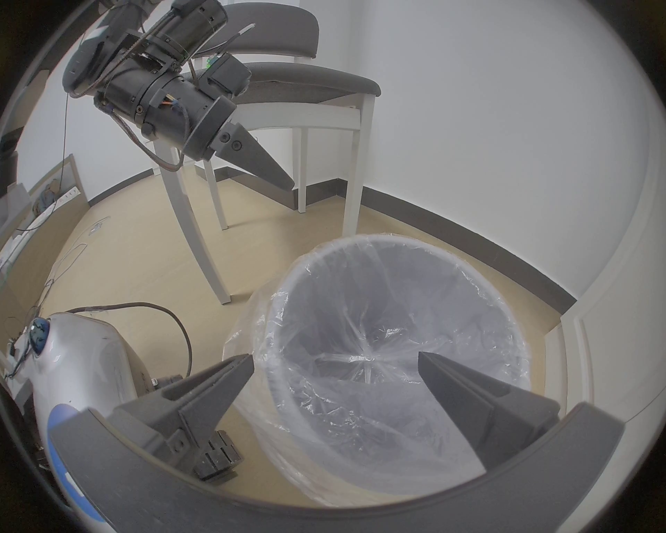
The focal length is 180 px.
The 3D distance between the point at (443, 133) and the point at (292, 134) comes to 541 millimeters.
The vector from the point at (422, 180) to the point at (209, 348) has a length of 846 millimeters.
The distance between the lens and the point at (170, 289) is 401 millimeters.
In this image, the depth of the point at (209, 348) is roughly 308 millimeters.
